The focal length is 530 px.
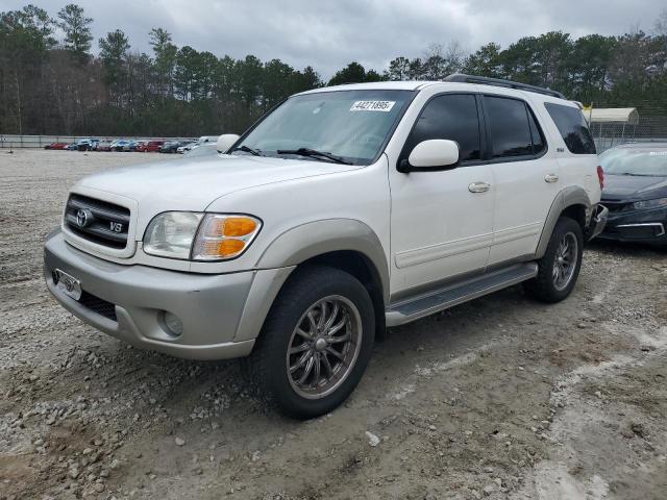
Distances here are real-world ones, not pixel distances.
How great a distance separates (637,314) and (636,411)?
81.7 inches

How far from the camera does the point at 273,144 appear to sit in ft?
12.6

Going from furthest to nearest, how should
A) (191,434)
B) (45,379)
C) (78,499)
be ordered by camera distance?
(45,379) → (191,434) → (78,499)

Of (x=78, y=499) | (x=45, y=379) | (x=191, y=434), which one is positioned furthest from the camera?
(x=45, y=379)

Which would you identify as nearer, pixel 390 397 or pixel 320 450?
pixel 320 450

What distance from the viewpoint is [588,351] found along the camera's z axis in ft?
13.4

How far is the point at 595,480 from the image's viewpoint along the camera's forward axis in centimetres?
256

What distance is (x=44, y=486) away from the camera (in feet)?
7.95

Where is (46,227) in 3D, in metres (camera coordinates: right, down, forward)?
(-4.39, -0.34, 8.06)

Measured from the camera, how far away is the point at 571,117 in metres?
5.19

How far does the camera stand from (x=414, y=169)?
326cm

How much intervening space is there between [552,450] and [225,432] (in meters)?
1.76

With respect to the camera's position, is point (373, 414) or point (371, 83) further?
point (371, 83)

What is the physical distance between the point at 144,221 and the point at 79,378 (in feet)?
4.71

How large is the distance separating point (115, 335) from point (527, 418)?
2.36 meters

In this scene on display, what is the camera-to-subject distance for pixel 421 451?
2.76 meters

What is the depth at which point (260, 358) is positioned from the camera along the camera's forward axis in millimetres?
2686

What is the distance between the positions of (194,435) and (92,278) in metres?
1.01

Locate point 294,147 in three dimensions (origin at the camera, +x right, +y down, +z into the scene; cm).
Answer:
(-27, -71, 362)

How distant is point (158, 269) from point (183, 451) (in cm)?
97

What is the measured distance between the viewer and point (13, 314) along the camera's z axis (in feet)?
14.6

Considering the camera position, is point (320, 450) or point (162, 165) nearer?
point (320, 450)

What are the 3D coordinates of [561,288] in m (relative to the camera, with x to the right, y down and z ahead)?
(2.24, 0.37, 5.18)
